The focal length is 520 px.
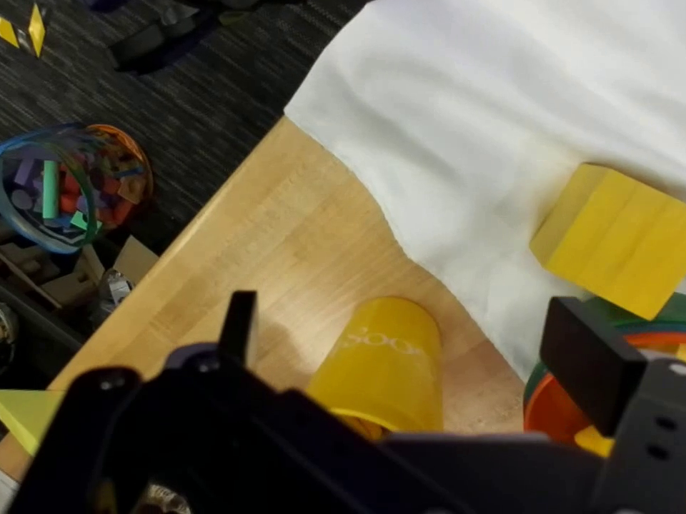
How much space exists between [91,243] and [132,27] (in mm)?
589

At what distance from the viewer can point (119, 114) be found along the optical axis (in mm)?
1399

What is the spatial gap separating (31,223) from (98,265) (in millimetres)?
203

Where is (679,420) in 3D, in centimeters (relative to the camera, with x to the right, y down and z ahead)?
(5.8, 2.9, 9.5)

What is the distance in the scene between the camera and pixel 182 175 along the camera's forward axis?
1.432 meters

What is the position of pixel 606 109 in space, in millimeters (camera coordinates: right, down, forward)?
(125, -70, 258)

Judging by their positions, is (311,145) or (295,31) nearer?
(311,145)

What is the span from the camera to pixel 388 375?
9.71 inches

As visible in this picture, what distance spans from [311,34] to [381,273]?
1.025 metres

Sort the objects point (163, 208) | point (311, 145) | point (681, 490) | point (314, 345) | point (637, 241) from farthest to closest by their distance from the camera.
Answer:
1. point (163, 208)
2. point (314, 345)
3. point (311, 145)
4. point (637, 241)
5. point (681, 490)

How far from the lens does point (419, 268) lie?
32.1 centimetres

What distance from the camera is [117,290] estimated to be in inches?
57.35

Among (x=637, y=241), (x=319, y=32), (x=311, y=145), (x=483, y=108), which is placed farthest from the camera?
(x=319, y=32)

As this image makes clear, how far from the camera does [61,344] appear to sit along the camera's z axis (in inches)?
46.76

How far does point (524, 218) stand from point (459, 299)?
6.1cm

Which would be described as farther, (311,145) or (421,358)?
(311,145)

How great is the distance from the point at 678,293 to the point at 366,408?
170 mm

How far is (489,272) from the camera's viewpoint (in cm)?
30.9

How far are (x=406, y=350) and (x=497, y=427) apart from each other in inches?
4.82

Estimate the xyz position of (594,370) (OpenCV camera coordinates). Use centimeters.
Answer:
(6.4, 2.9, 13.8)

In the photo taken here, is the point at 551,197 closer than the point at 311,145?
Yes

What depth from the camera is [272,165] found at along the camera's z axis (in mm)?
317

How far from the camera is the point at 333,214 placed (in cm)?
32.0
